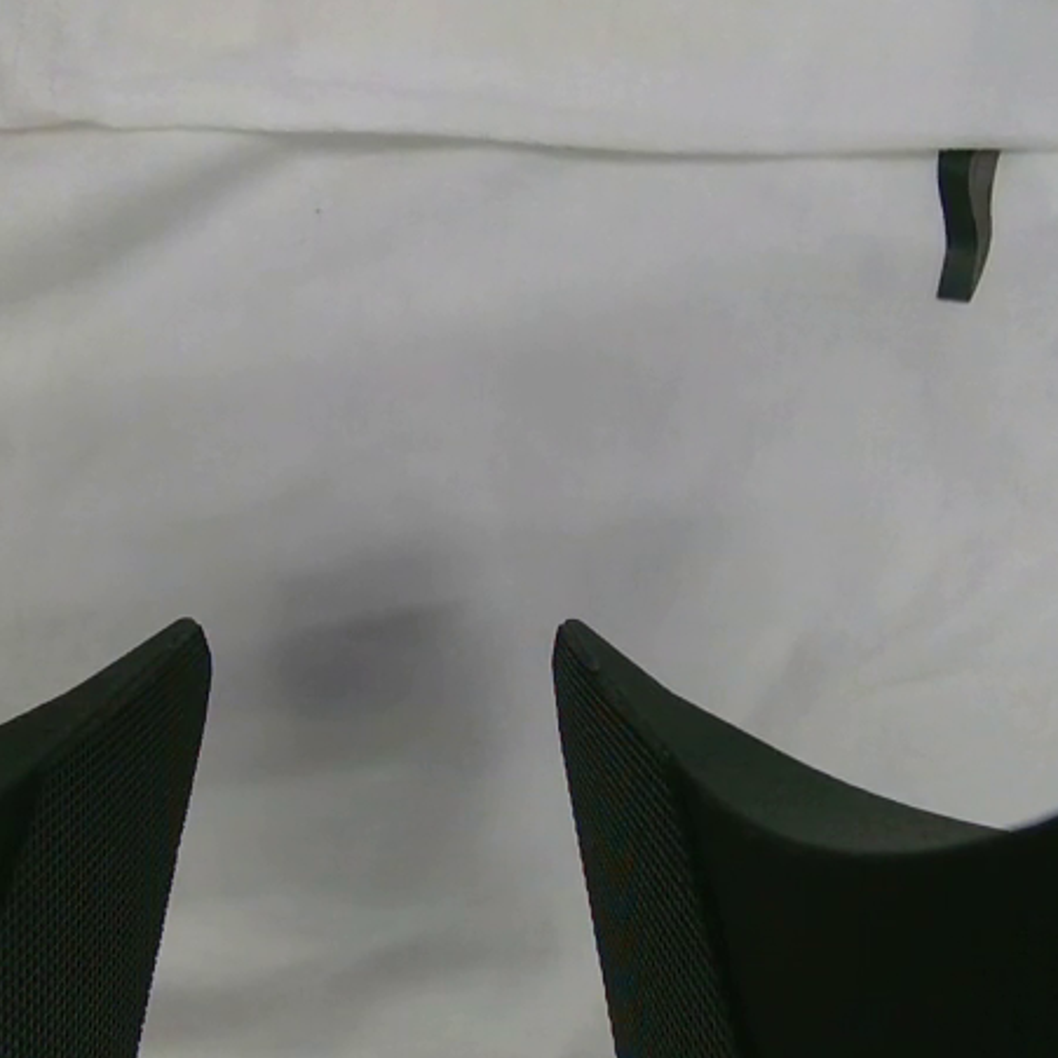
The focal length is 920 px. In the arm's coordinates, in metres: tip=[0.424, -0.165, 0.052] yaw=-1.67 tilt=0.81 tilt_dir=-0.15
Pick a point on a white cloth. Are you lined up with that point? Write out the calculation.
White cloth: at (374, 404)
Spot straight below the gripper: (374, 611)
Error right in the picture ≈ 0.000 m
Error up in the picture ≈ 0.040 m
Picture right, in the arm's axes = (cos(yaw), sin(yaw)) = (cos(-1.67), sin(-1.67)) = (-0.099, -0.995)
Picture up, in the arm's axes = (-sin(yaw), cos(yaw)) = (0.995, -0.099)
Move = error right * picture right + error up * picture up = 0.000 * (-0.099, -0.995) + 0.040 * (0.995, -0.099) = (0.040, -0.004) m
Target = tip + move = (0.424, -0.165) + (0.040, -0.004) = (0.464, -0.169) m
Distance to move = sqrt(0.040^2 + (-0.004)^2) = 0.040 m
Lined up (within 0.02 m)? 0.040 >= 0.02, so no
